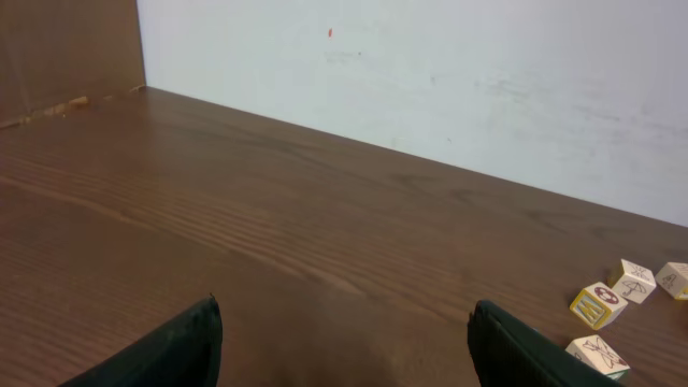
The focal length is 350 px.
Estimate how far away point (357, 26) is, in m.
0.535
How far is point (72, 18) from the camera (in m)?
0.514
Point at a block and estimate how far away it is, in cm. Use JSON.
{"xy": [598, 305], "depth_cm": 32.8}
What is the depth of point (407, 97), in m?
0.567
